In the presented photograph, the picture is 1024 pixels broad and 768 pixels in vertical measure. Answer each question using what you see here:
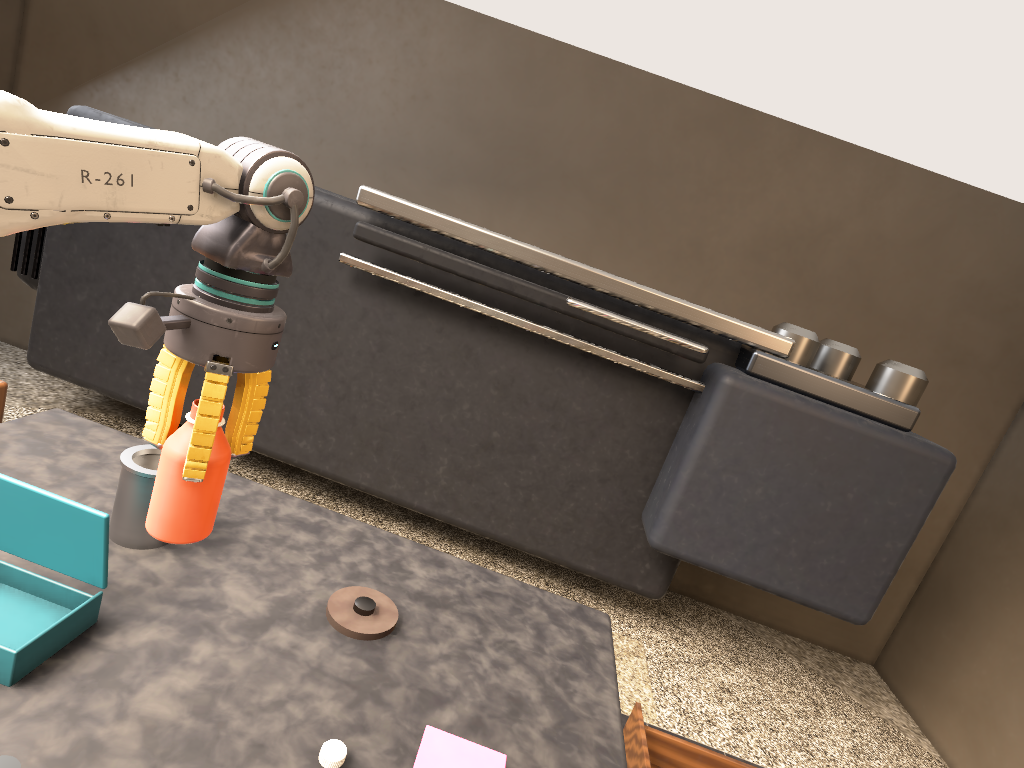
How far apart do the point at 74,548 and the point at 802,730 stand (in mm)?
2742

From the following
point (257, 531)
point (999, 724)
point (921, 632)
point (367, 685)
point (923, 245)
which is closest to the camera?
point (367, 685)

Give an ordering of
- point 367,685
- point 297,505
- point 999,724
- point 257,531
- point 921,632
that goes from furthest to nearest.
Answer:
point 921,632, point 999,724, point 297,505, point 257,531, point 367,685

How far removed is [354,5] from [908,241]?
2.844m

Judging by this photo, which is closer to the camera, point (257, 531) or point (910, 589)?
point (257, 531)

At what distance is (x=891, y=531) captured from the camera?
2149 mm

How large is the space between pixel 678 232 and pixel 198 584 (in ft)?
8.394

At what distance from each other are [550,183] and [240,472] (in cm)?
206.3

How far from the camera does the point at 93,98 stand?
3.017 metres

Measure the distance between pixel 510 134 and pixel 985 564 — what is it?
3.012 meters

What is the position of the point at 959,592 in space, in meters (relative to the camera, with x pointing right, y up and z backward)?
(2.147, -1.000, -2.839)

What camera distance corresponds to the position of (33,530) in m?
0.773

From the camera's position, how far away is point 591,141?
2828mm

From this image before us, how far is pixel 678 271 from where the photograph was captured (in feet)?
9.537

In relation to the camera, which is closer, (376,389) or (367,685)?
(367,685)

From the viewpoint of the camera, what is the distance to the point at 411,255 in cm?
220.1

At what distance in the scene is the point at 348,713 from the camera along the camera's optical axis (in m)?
0.806

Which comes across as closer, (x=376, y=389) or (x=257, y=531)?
(x=257, y=531)

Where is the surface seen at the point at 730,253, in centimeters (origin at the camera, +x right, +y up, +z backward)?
(105.8, 63.2, -286.7)

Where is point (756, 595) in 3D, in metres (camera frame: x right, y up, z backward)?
(1.322, -1.144, -3.200)

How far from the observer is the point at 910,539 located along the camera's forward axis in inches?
84.68

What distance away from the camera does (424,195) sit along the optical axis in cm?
295.3

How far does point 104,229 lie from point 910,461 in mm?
3266
